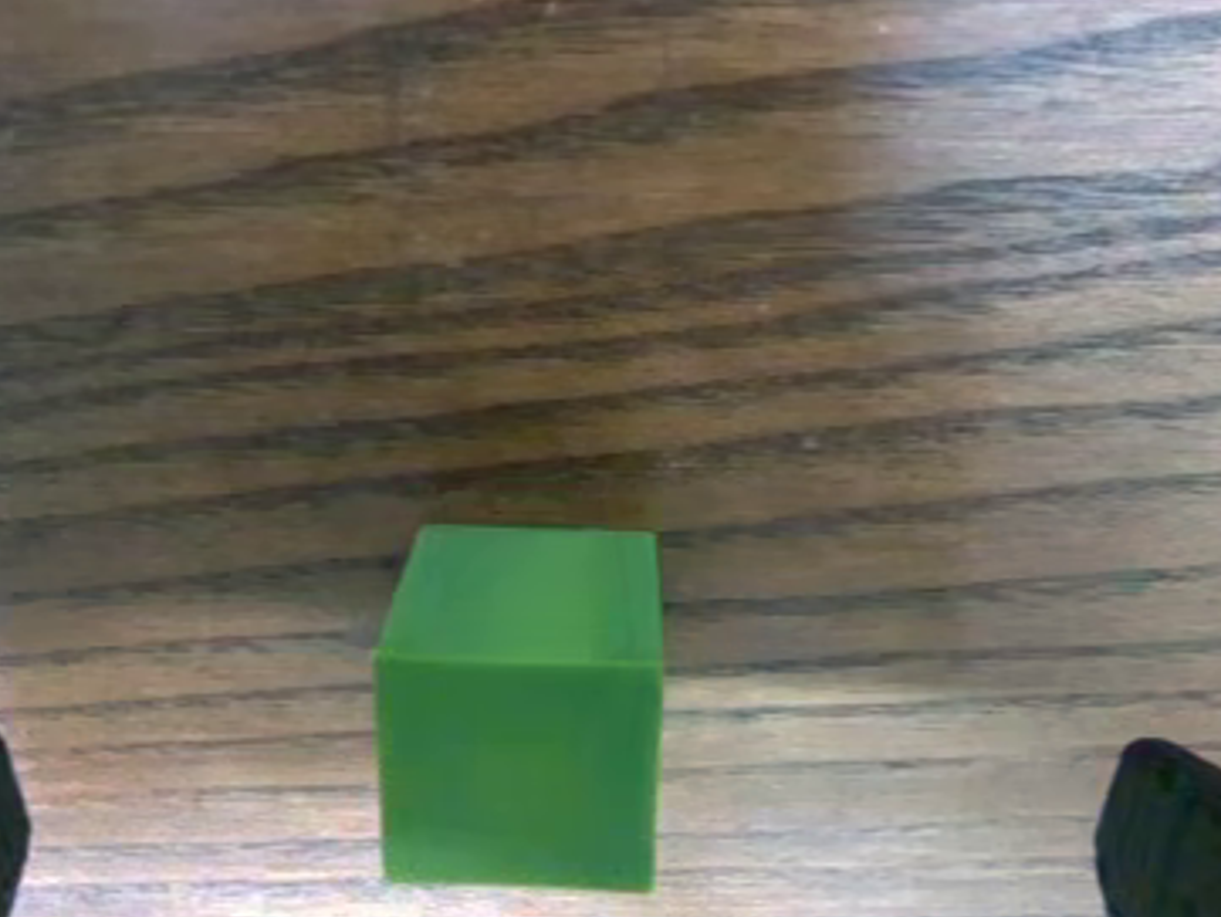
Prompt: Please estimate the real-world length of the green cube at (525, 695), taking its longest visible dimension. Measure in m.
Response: It's 0.035 m long.

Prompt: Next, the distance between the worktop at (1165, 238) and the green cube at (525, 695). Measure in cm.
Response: approx 7.4 cm

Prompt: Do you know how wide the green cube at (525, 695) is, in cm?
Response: 2.5 cm

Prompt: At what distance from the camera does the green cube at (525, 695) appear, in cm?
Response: 9.6 cm from the camera.

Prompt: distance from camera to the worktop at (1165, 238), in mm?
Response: It's roughly 106 mm from the lens.

